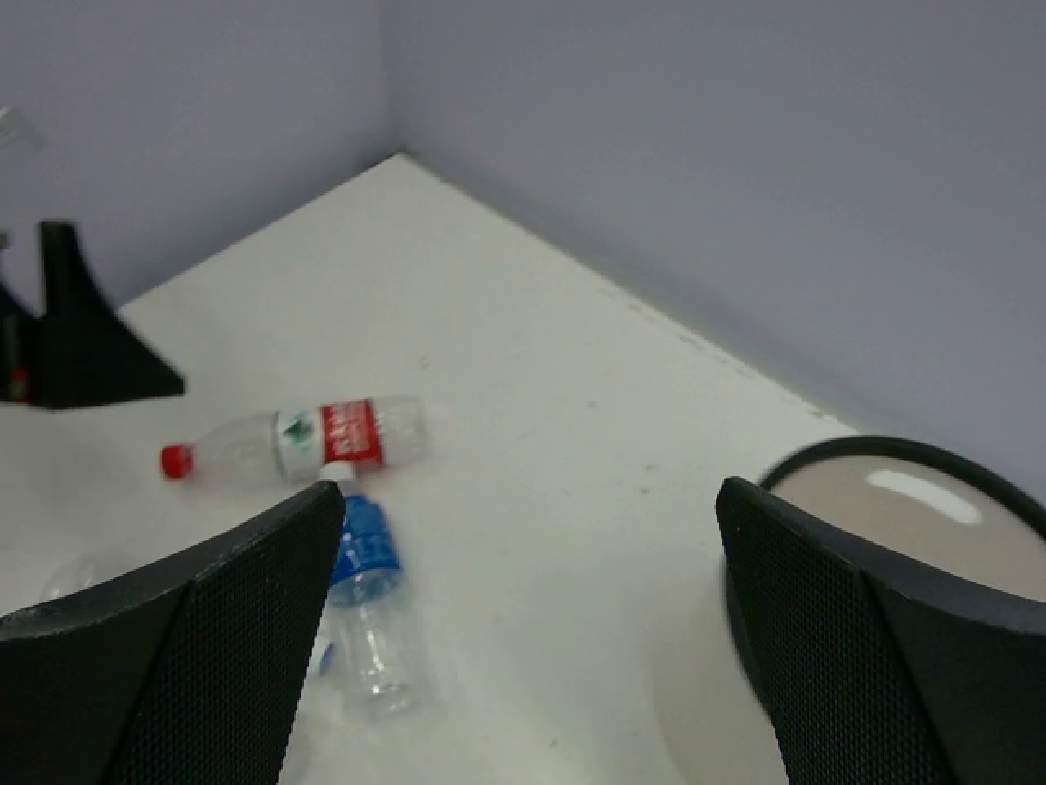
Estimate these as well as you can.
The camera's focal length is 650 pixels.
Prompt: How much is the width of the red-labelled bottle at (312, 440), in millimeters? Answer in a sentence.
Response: Measured across, the red-labelled bottle at (312, 440) comes to 64mm.

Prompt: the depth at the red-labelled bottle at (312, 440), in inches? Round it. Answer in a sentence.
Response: The estimated depth of the red-labelled bottle at (312, 440) from the camera is 22in.

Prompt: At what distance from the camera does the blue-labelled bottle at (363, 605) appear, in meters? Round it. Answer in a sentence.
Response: From where the picture was taken, the blue-labelled bottle at (363, 605) is about 0.52m away.

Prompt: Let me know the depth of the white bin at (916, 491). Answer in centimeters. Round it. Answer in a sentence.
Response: Measured from the camera, the white bin at (916, 491) is 37cm away.

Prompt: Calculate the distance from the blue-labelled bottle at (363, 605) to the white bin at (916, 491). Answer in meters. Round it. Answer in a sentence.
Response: The direct distance between the blue-labelled bottle at (363, 605) and the white bin at (916, 491) works out to 0.41m.

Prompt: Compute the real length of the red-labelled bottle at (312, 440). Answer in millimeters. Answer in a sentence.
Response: From one end to the other, the red-labelled bottle at (312, 440) is roughly 230mm.

